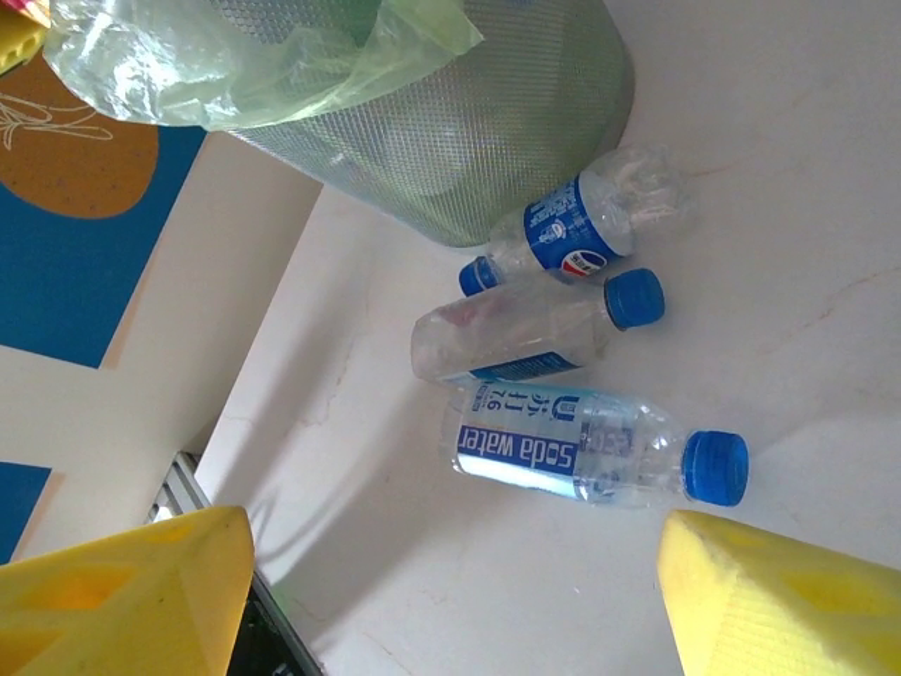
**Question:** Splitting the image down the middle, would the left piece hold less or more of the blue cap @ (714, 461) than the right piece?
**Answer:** less

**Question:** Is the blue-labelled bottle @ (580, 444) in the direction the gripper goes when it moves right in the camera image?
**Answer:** yes

